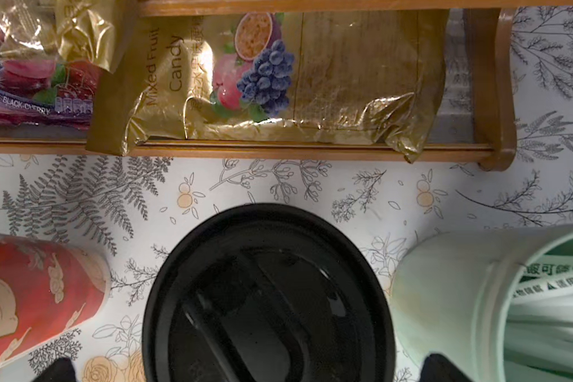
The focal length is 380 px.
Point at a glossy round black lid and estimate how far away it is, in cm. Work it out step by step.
Pixel: (267, 331)
Edge pixels: (143, 347), (393, 347)
Span in pixels = 393 - 143 = 250 px
True span: about 8.3 cm
Distance = focal length * true span / span in pixels = 380 * 8.3 / 250 = 12.6 cm
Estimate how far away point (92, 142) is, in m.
0.286
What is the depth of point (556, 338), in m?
0.190
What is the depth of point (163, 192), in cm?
32.5
